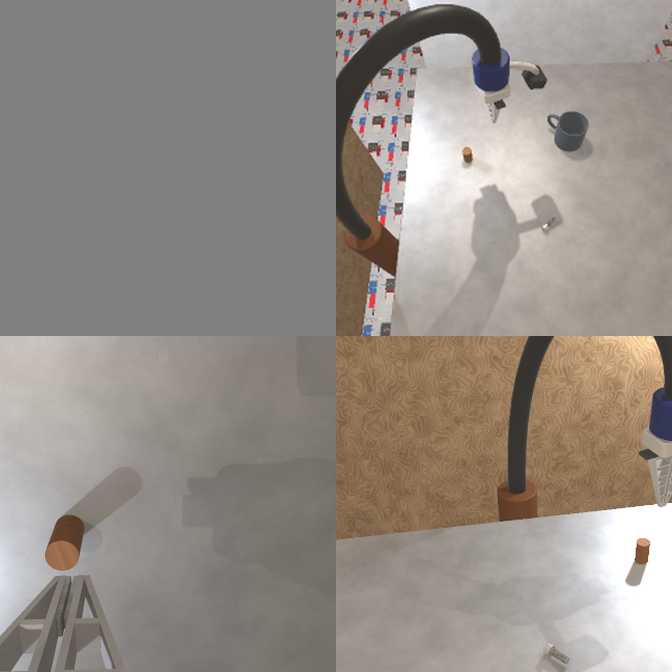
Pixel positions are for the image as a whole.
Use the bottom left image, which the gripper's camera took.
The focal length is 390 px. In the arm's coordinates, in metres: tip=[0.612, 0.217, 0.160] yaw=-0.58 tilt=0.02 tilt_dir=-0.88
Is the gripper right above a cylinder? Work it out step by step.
Cylinder: at (65, 543)
Where the gripper would land: (100, 449)
Gap right in the picture ≈ -0.025 m
Gap up in the picture ≈ -0.058 m
Picture right, in the arm's axes = (cos(yaw), sin(yaw)) = (cos(-0.58), sin(-0.58)) = (0.836, -0.548)
Picture up, in the arm's axes = (-sin(yaw), cos(yaw)) = (0.548, 0.836)
Move = gap right × picture right + gap up × picture up = -0.025 × (0.836, -0.548) + (-0.058) × (0.548, 0.836) = (-0.053, -0.035) m
New position = tip + move = (0.612, 0.217) + (-0.053, -0.035) = (0.559, 0.182) m
Length of the move = √((-0.053)² + (-0.035)²) = 0.064 m
Lined up (within 0.02 m)? 0.064 ≥ 0.02, so no
